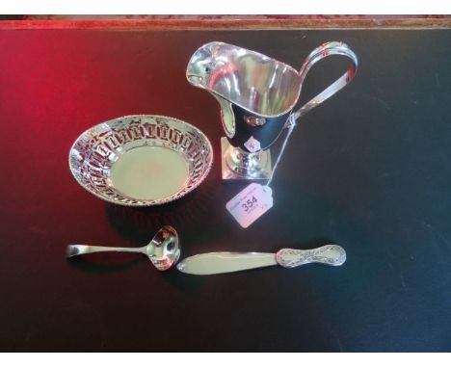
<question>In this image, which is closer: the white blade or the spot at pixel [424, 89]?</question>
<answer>white blade</answer>
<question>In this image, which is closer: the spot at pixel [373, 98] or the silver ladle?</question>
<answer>silver ladle</answer>
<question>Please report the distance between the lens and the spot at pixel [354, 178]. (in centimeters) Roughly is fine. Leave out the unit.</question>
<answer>67</answer>
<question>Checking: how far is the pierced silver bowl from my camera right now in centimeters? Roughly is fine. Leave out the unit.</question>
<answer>66</answer>
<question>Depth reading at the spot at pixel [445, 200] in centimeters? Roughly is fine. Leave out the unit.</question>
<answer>65</answer>
